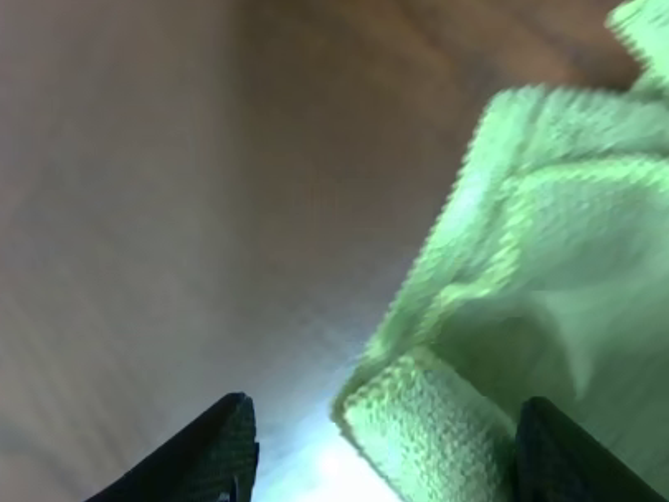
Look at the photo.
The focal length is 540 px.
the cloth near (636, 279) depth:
10.3 centimetres
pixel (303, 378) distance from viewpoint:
16.1 centimetres
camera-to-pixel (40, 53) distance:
22.4 centimetres
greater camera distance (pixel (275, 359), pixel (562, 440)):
pixel (275, 359)
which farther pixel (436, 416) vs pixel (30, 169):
pixel (30, 169)
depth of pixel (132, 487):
6.3 centimetres
